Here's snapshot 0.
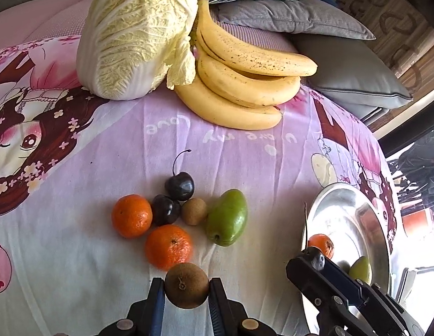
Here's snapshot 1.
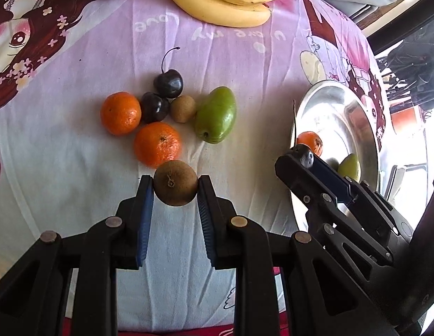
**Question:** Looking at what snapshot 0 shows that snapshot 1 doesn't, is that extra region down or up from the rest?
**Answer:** Up

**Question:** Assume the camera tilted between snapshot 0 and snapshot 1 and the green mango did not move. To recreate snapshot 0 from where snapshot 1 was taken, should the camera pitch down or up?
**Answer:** Up

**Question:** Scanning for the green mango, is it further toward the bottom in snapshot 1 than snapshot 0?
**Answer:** No

